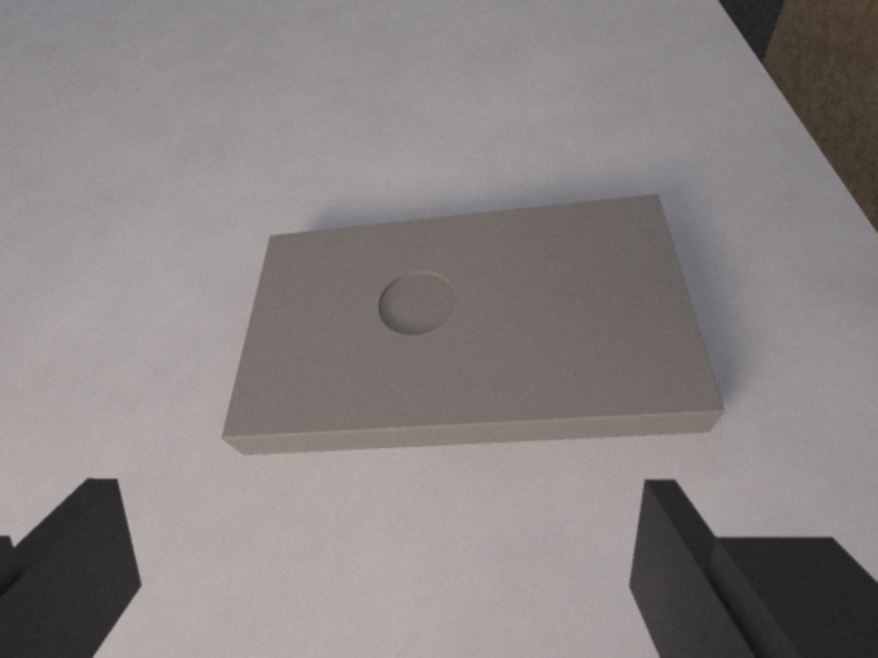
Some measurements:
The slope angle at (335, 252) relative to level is 0 degrees.
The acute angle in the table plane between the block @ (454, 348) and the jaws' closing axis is 0 degrees.
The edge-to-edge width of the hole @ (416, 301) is 3.9 centimeters.
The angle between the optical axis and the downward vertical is 34 degrees.
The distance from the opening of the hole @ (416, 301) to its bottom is 0.3 centimeters.
